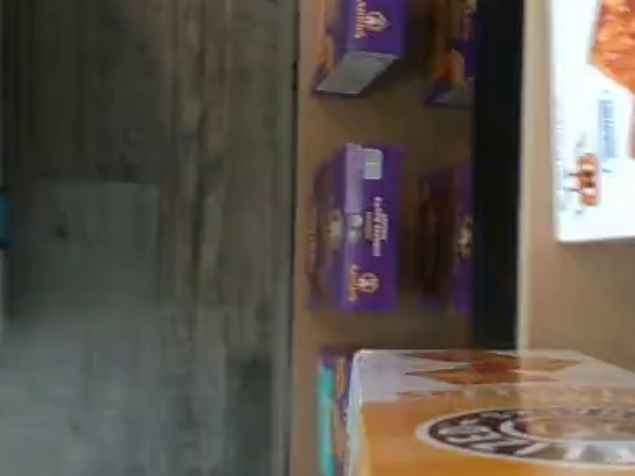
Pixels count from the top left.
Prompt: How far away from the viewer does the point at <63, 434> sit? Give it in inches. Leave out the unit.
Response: 40.5

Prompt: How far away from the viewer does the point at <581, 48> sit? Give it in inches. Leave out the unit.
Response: 13.1

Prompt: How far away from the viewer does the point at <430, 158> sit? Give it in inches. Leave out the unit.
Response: 40.7

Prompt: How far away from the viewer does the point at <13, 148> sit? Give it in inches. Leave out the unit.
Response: 40.9

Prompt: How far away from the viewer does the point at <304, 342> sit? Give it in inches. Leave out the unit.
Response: 39.5

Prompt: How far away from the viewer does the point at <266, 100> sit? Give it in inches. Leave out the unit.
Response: 42.7

